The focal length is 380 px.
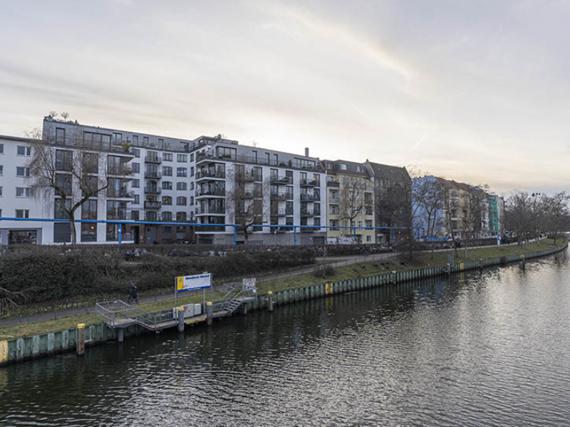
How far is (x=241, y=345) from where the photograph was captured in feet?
84.9

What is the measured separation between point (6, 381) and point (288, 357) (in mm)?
14515

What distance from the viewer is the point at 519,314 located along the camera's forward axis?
3241 centimetres

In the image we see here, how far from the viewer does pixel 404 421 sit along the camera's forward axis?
51.1 feet

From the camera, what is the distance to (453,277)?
55841 millimetres

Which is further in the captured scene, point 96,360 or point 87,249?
point 87,249

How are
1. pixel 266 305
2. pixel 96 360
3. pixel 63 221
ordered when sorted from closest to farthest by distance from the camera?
1. pixel 96 360
2. pixel 266 305
3. pixel 63 221

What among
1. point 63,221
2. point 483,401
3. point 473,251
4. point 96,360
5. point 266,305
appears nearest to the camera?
point 483,401

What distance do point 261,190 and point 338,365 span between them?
53.3 metres

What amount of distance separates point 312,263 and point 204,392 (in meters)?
32.0

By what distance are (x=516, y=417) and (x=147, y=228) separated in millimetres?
72152

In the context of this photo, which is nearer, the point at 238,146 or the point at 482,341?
the point at 482,341

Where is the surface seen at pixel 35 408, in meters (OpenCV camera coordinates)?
(-10.85, 8.57, 17.67)

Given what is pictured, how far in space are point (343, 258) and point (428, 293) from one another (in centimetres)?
1445

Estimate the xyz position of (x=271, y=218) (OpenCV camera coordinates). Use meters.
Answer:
(-2.50, 0.92, 74.77)

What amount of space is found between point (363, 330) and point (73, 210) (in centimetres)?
3446

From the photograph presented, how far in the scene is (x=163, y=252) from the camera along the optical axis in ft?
154

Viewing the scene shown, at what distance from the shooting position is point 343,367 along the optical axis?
21.5 m

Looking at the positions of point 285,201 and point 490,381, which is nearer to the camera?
point 490,381

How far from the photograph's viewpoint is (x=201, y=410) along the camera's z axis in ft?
56.3

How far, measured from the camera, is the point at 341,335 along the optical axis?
1094 inches

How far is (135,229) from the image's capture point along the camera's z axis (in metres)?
75.3

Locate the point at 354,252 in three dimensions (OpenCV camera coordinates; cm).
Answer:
(1122, 633, 5990)
